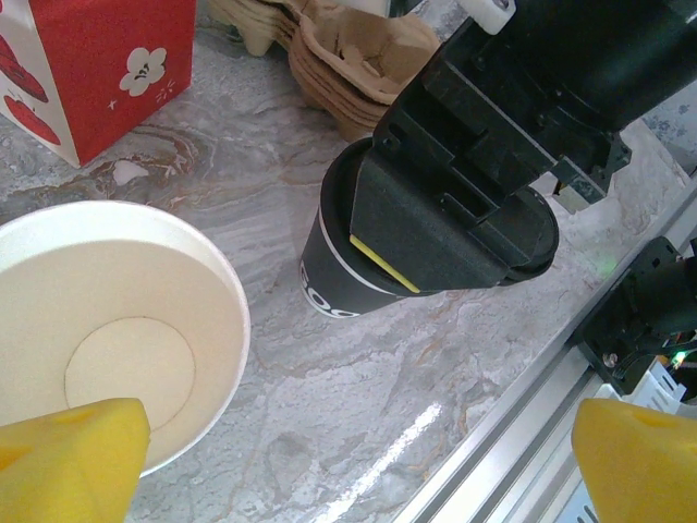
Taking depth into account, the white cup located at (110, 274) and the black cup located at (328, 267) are 0.10 metres apart.
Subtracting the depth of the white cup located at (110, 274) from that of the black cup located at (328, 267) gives 0.05 metres.
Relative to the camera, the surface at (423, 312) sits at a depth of 0.34 metres.
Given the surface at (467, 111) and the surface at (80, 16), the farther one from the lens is the surface at (80, 16).
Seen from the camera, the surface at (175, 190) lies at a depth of 0.30 metres.
